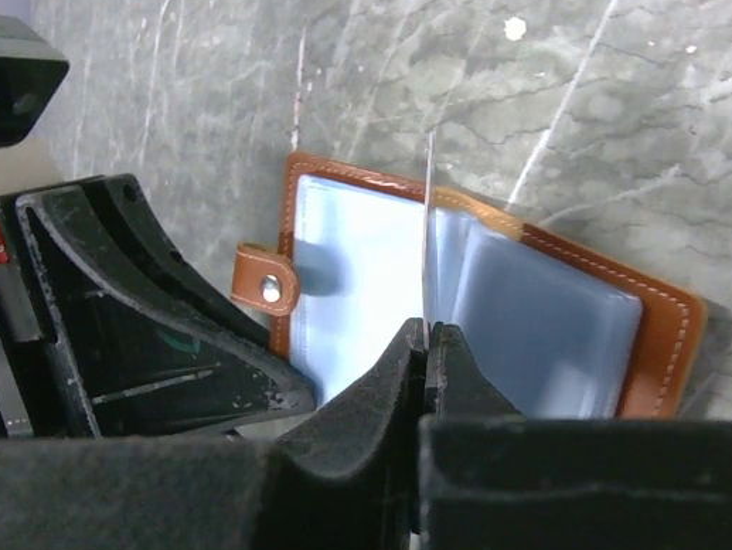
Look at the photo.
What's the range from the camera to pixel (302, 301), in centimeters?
24.2 cm
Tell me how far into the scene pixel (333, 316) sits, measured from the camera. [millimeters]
233 mm
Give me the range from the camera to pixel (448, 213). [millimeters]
193 mm
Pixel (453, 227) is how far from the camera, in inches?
7.4 in
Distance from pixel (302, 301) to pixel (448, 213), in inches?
3.0 in
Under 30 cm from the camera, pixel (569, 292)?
Yes
